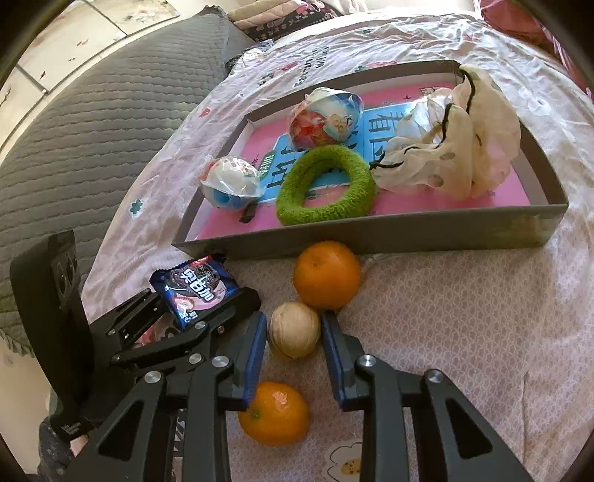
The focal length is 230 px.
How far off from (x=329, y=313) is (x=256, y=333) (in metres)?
0.041

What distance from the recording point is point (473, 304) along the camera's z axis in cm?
8.6

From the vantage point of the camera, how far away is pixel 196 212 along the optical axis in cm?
22.7

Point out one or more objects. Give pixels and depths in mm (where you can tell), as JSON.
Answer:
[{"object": "tray", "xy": [557, 207]}, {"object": "walnut", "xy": [295, 333], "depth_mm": 109}, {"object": "packet", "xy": [195, 291], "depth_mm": 148}, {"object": "orange", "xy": [326, 274], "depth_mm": 112}]

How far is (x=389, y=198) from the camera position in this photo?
5.20 inches

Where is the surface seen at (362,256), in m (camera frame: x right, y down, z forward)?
(0.040, -0.002, 0.132)

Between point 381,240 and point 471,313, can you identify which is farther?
point 381,240

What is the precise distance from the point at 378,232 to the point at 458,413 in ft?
0.297

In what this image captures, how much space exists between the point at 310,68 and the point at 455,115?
0.415m

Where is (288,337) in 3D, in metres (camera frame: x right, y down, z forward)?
(-0.003, 0.038, 0.109)

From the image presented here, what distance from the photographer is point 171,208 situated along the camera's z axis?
30.1 centimetres

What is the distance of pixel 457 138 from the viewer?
76 millimetres

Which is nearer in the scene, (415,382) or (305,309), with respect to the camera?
(415,382)

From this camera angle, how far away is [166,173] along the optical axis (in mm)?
400

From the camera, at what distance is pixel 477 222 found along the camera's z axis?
81 millimetres

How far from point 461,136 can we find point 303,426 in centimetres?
16.6

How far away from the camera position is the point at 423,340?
0.308 feet

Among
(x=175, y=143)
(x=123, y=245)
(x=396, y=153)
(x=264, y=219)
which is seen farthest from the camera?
(x=175, y=143)
